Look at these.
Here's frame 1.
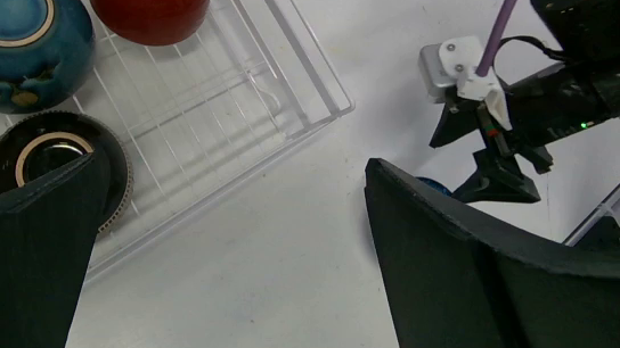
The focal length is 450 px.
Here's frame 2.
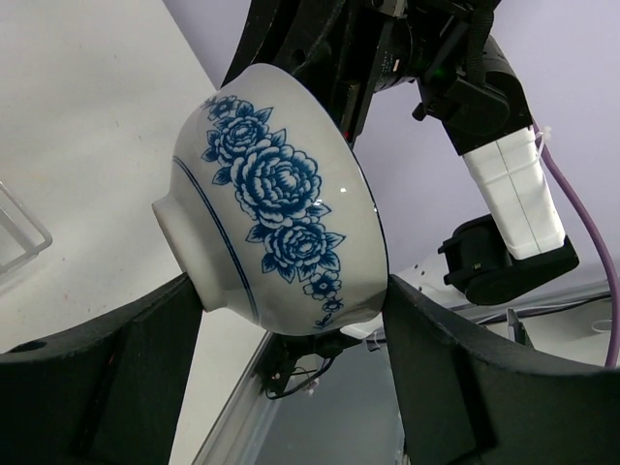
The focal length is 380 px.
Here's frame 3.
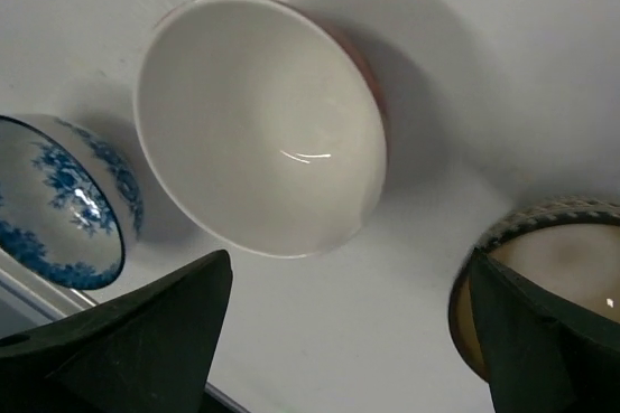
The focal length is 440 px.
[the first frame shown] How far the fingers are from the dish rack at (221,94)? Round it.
Approximately 34 centimeters.
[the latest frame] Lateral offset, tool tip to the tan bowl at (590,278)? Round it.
Should be 12 centimeters right.
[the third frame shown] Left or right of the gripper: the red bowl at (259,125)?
I'm going with left.
